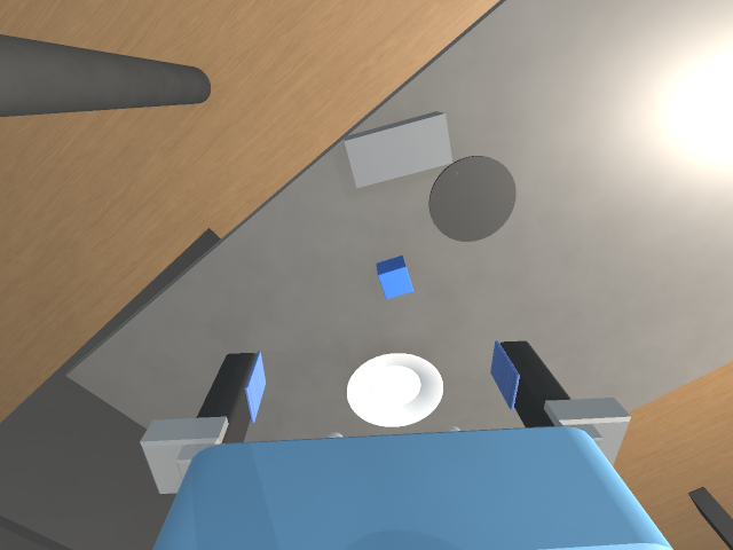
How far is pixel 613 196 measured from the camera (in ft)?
1.462

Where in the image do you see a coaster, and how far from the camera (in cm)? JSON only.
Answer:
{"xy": [472, 198], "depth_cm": 43.7}

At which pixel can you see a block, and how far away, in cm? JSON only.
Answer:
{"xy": [399, 149], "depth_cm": 37.1}

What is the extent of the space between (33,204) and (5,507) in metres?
1.026

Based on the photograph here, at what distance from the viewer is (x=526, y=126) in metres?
0.408

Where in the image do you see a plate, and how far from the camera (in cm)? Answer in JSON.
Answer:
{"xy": [394, 390], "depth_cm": 56.3}

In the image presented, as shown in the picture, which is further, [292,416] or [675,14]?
[292,416]

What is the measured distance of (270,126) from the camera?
41.51 inches

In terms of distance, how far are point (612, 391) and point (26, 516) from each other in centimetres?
81.4

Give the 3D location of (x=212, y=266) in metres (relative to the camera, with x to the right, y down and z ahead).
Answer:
(-0.194, -0.011, 0.468)

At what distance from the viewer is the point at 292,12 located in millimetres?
939

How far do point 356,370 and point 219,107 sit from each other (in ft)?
2.866

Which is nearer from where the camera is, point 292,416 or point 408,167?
point 408,167

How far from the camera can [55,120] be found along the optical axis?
1.030m

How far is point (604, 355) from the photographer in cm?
55.2

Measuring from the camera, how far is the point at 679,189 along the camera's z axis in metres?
0.445

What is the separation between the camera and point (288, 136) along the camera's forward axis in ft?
3.504

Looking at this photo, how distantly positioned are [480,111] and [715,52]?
0.795ft

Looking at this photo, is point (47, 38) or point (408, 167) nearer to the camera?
point (408, 167)

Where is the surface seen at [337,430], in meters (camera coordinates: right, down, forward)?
(-0.047, 0.251, 0.602)
